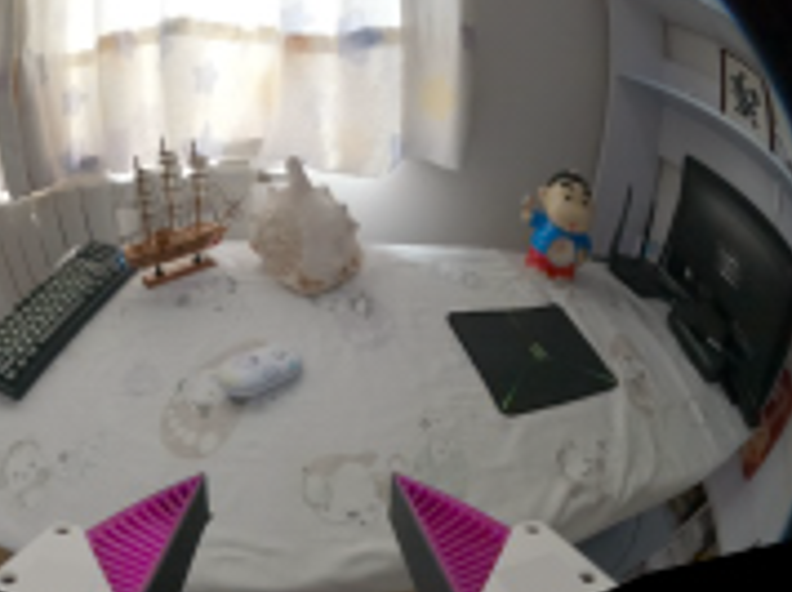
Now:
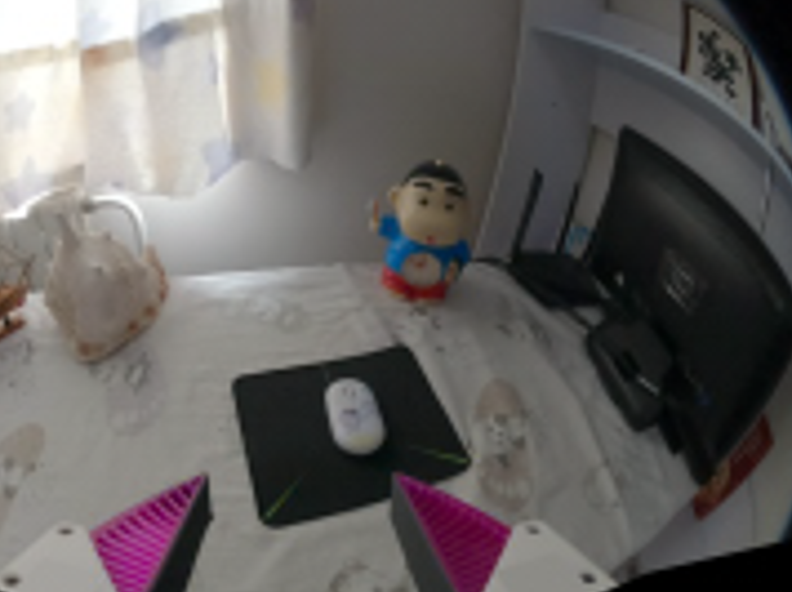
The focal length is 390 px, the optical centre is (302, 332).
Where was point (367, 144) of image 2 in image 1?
[501, 158]
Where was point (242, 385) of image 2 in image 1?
[455, 318]
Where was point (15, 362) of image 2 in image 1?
[217, 292]
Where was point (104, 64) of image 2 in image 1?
[306, 51]
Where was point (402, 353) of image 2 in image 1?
[555, 311]
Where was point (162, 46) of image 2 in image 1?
[366, 47]
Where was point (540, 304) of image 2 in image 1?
[635, 293]
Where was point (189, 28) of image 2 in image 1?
[388, 38]
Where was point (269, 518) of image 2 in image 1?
[505, 408]
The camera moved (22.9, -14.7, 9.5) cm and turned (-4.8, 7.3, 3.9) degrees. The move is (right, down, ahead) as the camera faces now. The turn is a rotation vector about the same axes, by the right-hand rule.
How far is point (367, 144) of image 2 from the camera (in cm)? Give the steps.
Same point in image 1: (501, 158)
Lens distortion: too large to triangulate
Depth ≈ 73.9 cm
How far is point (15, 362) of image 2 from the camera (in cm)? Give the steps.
Same point in image 1: (217, 292)
Lens distortion: too large to triangulate
Depth ≈ 47.7 cm
